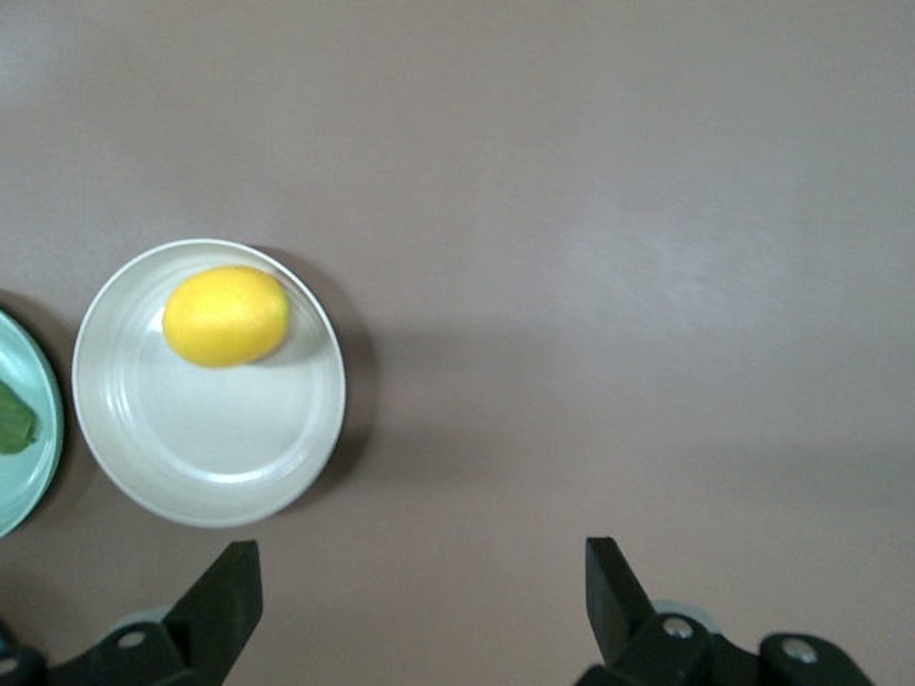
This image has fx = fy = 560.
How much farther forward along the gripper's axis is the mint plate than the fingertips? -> approximately 9.7 inches
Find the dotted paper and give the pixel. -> can't see any dotted paper
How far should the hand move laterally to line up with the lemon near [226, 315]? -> 5.1 inches to the left
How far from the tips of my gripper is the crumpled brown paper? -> not visible
